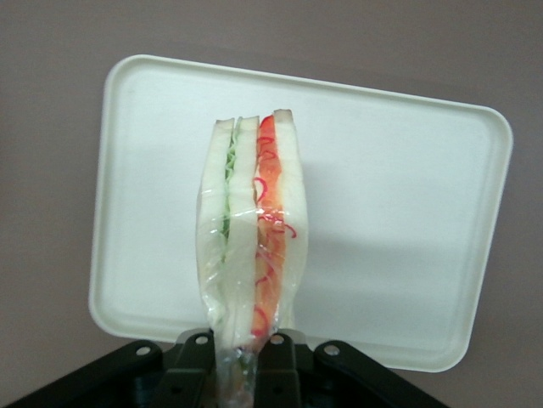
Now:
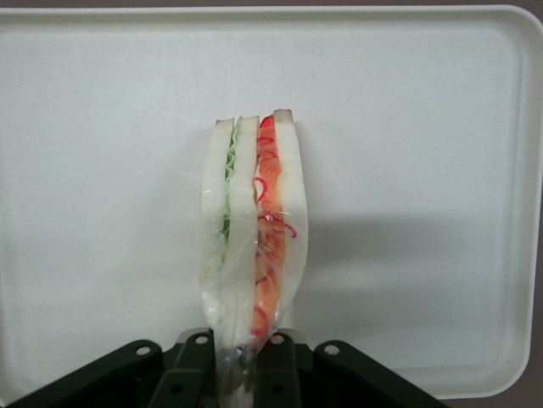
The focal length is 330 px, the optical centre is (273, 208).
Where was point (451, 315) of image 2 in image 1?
[418, 312]
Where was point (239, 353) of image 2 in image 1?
moved
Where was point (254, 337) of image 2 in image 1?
moved
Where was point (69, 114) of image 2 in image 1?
[180, 130]
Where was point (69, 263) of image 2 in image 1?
[159, 231]
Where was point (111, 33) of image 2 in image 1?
[219, 81]
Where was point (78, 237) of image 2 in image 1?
[169, 214]
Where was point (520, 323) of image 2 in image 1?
[465, 325]
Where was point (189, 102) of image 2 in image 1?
hidden
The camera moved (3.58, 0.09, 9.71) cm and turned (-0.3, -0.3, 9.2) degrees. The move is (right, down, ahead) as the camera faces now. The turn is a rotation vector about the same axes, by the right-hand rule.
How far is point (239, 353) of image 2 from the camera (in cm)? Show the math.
Match in image 1: it moved, so can't triangulate
Depth: about 11.5 cm
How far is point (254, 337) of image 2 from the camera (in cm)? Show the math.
Match in image 1: it moved, so can't triangulate
Depth: about 11.6 cm
